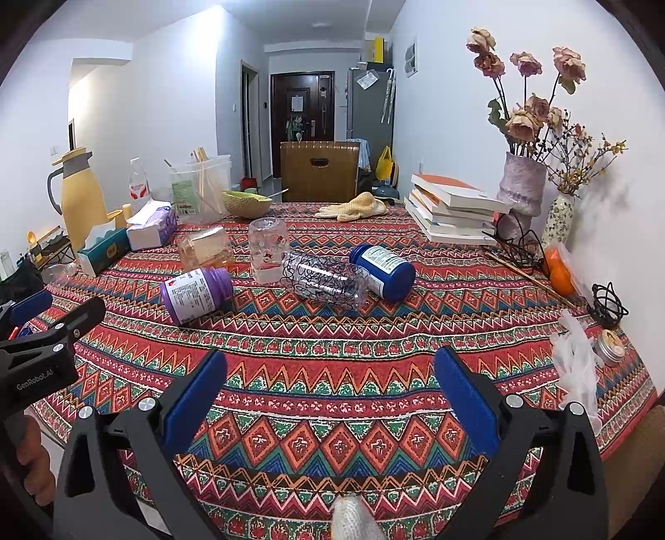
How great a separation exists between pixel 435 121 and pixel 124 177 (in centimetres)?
353.5

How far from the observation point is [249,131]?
3.324 metres

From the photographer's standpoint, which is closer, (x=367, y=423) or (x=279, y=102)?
(x=367, y=423)

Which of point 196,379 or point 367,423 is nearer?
point 196,379

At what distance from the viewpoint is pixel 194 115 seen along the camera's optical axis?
83.18 inches

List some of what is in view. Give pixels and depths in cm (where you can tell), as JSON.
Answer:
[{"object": "purple bottle", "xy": [198, 293], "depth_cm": 29.8}, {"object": "clear bottle", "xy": [324, 281]}, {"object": "cup", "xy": [268, 249], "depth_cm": 36.3}]

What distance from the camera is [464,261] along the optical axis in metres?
0.474

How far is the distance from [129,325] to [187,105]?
289.6 cm

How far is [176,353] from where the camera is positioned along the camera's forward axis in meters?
0.269

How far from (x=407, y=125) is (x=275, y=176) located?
3.106 metres

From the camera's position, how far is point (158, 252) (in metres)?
0.498

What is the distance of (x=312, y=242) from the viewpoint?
53.3 centimetres

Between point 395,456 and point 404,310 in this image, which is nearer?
point 395,456

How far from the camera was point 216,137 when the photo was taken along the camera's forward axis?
2317 millimetres

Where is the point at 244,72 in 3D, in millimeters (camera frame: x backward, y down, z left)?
(-2669, -2928, 1241)

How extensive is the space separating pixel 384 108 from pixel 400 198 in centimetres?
119.1

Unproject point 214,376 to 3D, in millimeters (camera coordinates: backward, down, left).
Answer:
(-98, 44, 51)

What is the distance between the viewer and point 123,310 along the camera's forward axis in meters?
0.324
